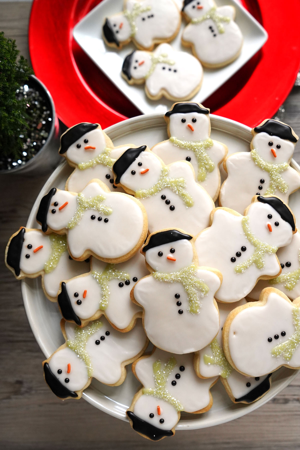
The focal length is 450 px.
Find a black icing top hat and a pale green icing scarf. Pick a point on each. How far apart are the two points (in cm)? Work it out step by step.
Black icing top hat: at (165, 238), depth ≈ 33.1 cm
Pale green icing scarf: at (82, 342), depth ≈ 35.9 cm
Difference in the image plane ≈ 10.6 cm
Depth difference = 35.9 - 33.1 = 2.8 cm
Total distance = sqrt(difference in the image plane^2 + depth difference^2) = sqrt(10.6^2 + 2.8^2) = 11.0 cm
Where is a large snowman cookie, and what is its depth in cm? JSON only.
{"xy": [177, 294], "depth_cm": 33.4}
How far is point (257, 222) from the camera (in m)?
0.340
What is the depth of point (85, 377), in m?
0.357
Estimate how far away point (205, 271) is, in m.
0.331
